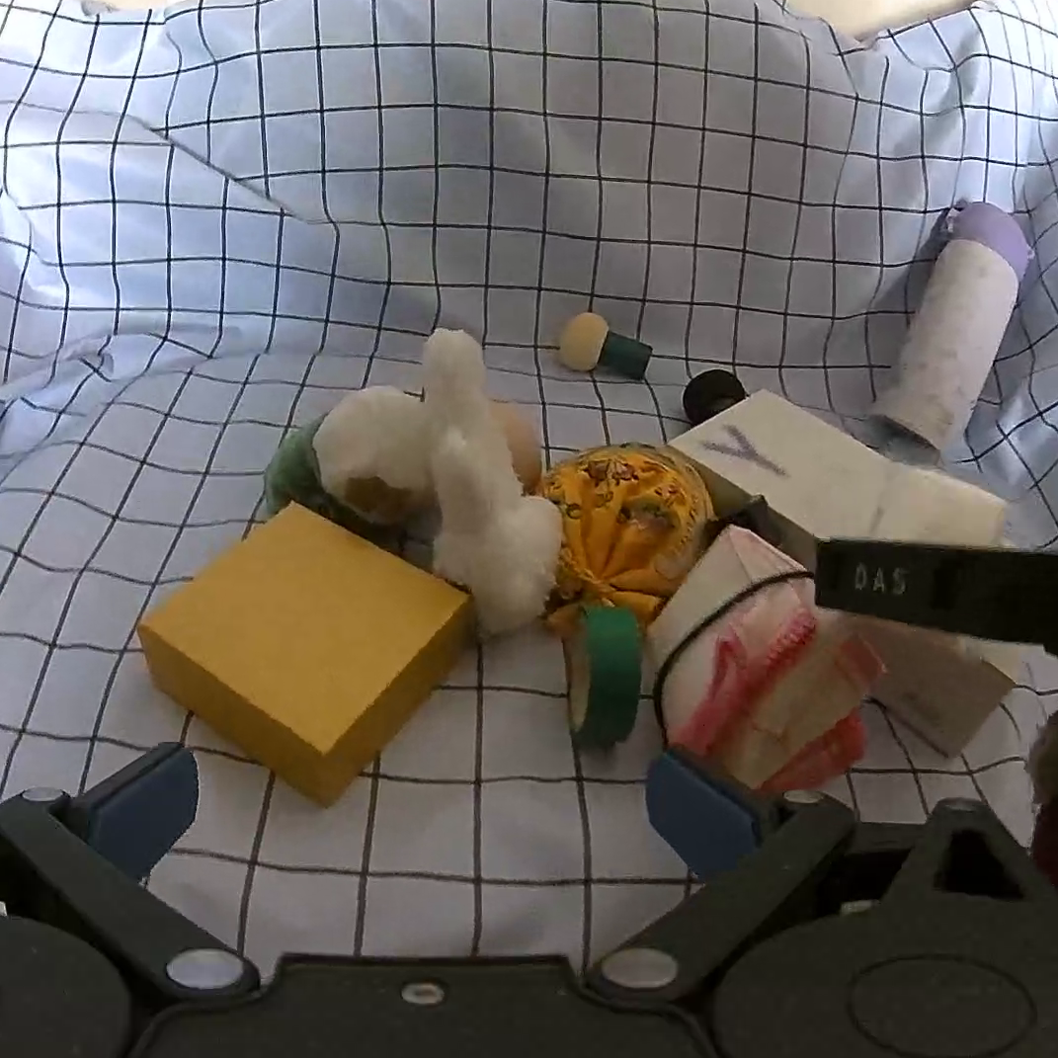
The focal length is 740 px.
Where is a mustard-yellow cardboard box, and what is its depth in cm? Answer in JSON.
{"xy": [306, 642], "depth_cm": 23.6}
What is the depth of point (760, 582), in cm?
21.5
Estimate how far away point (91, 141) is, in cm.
33.3
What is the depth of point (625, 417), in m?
0.40
